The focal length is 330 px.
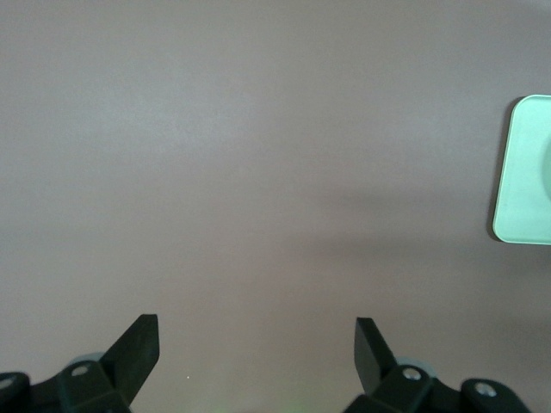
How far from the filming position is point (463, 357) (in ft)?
2.179

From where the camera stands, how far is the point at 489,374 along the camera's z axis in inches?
26.38

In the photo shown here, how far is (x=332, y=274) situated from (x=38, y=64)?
0.644 metres

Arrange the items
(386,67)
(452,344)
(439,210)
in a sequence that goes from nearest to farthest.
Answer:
(386,67)
(439,210)
(452,344)

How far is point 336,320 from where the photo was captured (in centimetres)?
65.1

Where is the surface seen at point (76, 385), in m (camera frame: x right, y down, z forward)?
(-0.062, 0.053, 0.101)

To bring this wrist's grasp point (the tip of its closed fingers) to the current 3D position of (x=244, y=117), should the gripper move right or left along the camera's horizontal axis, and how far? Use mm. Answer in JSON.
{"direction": "left", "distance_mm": 50}

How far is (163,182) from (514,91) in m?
0.648

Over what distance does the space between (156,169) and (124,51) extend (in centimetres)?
20.9

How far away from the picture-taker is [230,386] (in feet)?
2.207

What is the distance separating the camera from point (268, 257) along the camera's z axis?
631mm

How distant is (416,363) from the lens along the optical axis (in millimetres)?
664

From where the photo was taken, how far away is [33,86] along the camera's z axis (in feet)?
1.900

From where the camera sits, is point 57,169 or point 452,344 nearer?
point 57,169

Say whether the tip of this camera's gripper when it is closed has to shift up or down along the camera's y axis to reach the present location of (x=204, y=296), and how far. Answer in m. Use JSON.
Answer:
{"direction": "down", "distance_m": 0.104}

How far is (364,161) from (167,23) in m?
0.416

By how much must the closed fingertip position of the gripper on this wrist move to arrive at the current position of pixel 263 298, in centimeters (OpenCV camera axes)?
(-1.9, 10.7, 47.9)

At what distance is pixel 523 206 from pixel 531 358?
12.33 inches

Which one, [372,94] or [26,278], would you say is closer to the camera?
[372,94]

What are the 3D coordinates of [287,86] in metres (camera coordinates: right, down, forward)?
(0.017, -0.216, 0.581)

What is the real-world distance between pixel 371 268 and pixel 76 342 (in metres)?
0.599

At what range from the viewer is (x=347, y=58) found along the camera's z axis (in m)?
0.575

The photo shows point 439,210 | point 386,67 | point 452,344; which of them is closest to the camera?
point 386,67

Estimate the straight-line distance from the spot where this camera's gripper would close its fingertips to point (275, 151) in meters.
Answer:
0.466

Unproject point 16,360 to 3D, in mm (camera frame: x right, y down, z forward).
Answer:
(-522, 301, 662)

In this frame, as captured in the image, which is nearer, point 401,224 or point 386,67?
point 386,67

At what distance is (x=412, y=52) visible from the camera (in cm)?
57.4
